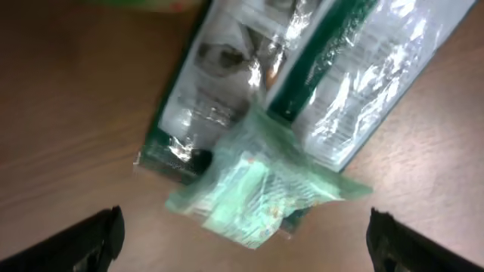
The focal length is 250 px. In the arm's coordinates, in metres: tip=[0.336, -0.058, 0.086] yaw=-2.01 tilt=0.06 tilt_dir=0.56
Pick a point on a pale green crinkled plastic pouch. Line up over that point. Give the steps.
Pale green crinkled plastic pouch: pixel (257, 188)
Where the gripper would land: (246, 133)
Error right in the image ≈ 0.009 m
Error up in the image ≈ -0.016 m
Image right, in the arm's axes = (cos(yaw), sin(yaw)) = (cos(-2.01), sin(-2.01)) = (-0.425, -0.905)
Image up, in the arm's axes = (-sin(yaw), cos(yaw)) = (0.905, -0.425)
Move = error right · image right + error up · image up = 0.009 · (-0.425, -0.905) + (-0.016) · (0.905, -0.425) = (-0.018, -0.001) m
Target = tip + move = (0.336, -0.058) + (-0.018, -0.001) = (0.318, -0.059) m
Distance to move = √((-0.018)² + (-0.001)²) = 0.018 m
Lined up before moving (within 0.02 m)? 0.018 < 0.02, so yes
